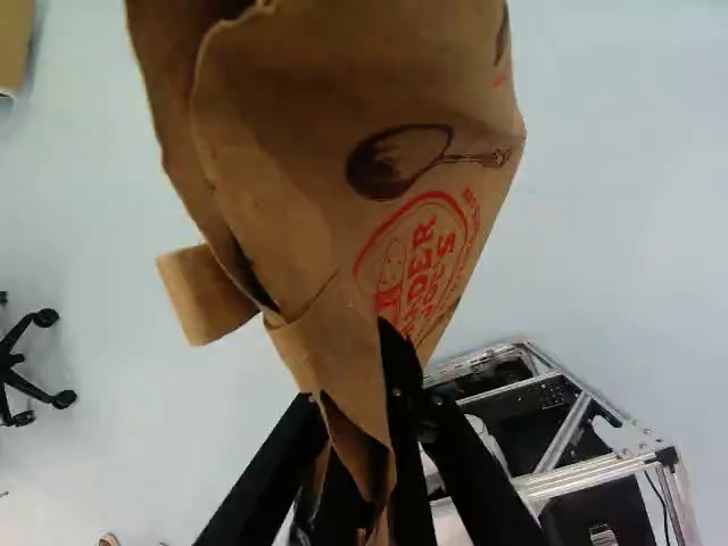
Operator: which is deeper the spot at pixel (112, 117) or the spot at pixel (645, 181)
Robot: spot at pixel (112, 117)
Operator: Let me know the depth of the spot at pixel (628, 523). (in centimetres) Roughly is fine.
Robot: 36
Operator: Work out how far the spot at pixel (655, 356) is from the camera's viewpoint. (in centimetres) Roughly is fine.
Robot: 77
